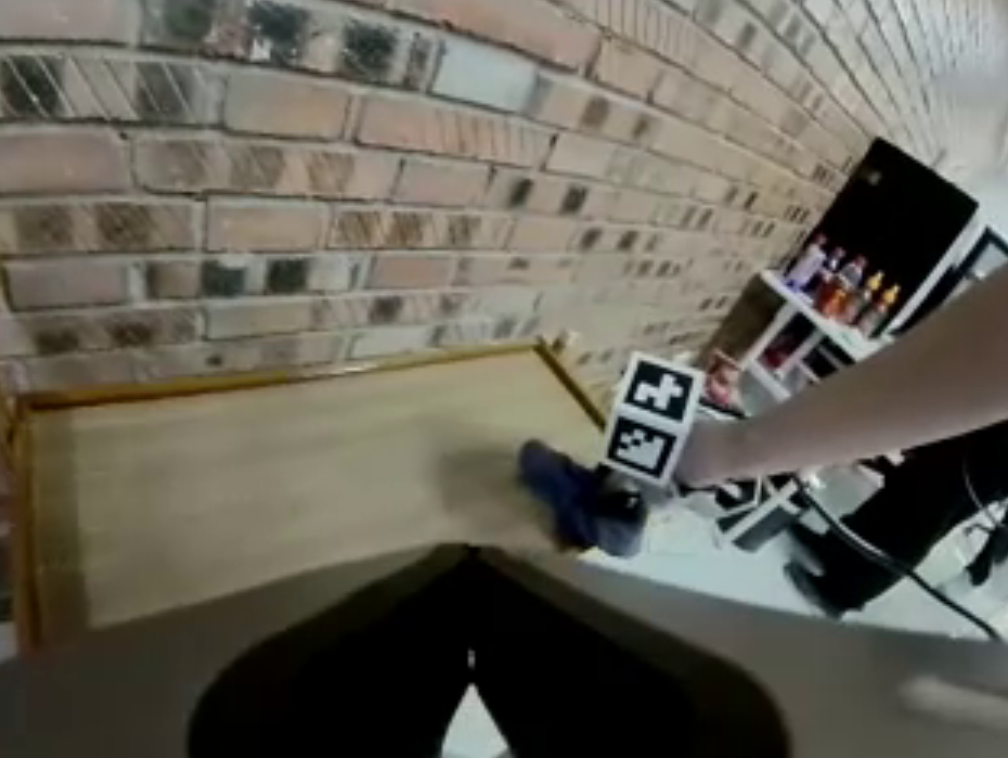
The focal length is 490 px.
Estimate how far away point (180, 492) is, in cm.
37.7
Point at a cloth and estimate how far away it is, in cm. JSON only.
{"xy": [570, 489], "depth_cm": 50.4}
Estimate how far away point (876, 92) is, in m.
0.92
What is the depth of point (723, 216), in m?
0.91
